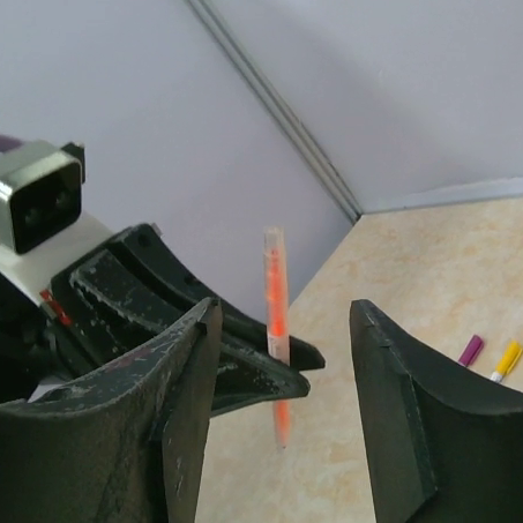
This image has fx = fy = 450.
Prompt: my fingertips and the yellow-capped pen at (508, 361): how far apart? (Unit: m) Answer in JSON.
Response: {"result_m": 0.407}

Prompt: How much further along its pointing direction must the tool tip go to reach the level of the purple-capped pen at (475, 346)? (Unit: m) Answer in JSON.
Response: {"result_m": 0.165}

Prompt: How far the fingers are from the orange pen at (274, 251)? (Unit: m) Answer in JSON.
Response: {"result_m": 0.044}

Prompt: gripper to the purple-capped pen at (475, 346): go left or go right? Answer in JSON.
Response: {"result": "right"}

